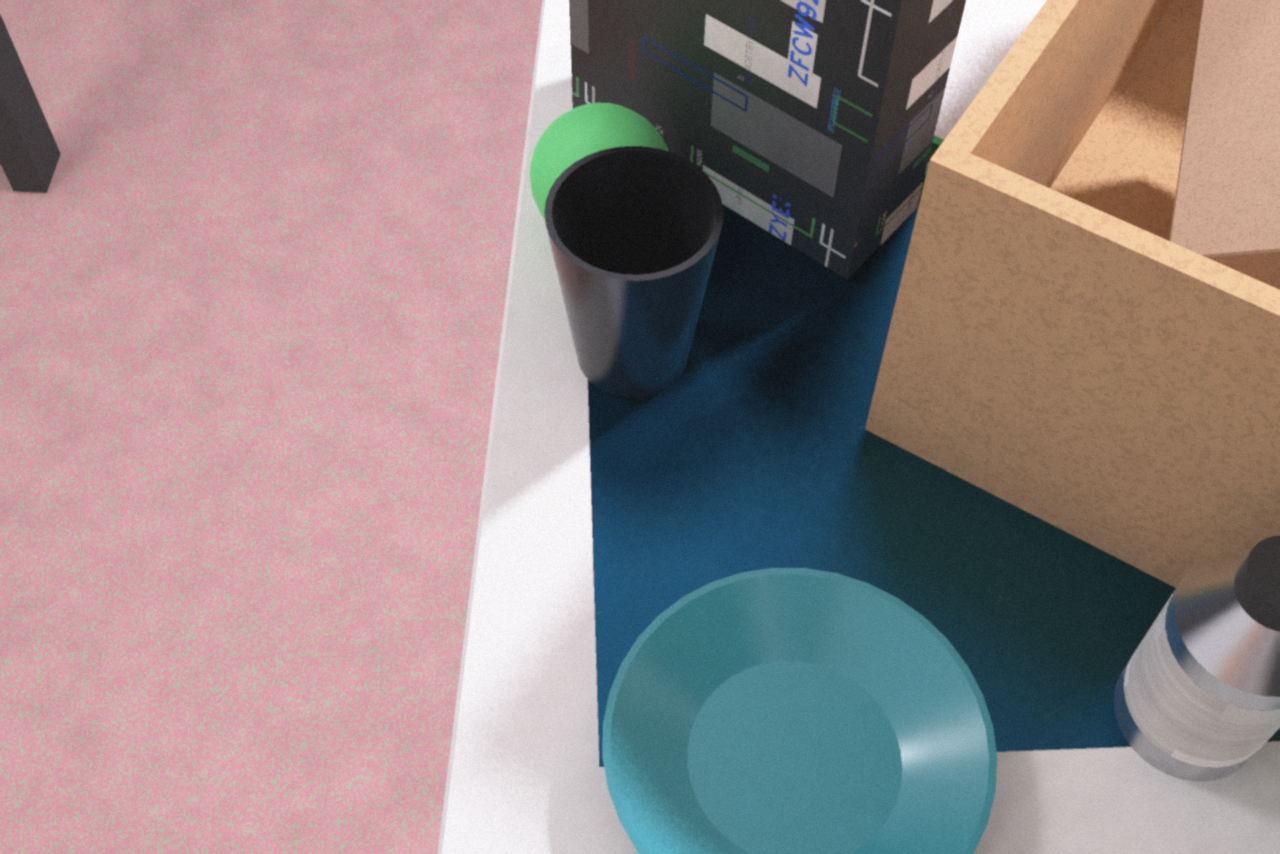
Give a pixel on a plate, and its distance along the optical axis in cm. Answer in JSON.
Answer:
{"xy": [797, 725], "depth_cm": 59.3}

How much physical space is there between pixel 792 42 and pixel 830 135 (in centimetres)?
4.6

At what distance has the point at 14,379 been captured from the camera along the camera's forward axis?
6.032ft

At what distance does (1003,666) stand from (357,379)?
52.52 inches

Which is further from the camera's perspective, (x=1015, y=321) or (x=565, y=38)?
(x=565, y=38)

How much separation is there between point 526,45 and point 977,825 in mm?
1782

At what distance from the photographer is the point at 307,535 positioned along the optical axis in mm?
1723

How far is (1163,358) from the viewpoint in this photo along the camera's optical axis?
1.774 ft

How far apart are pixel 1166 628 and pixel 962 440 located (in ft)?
0.420

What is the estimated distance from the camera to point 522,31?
86.14 inches

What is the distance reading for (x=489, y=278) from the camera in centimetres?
193.4

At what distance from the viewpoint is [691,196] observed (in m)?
0.641

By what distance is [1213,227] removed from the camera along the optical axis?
55.7 centimetres

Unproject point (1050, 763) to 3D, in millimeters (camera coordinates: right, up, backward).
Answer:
(159, -130, -590)

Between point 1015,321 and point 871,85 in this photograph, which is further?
point 871,85

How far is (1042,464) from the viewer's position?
0.623 m

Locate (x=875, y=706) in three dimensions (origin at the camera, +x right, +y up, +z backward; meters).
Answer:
(0.092, -0.110, -0.598)

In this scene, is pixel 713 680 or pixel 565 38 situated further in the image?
pixel 565 38
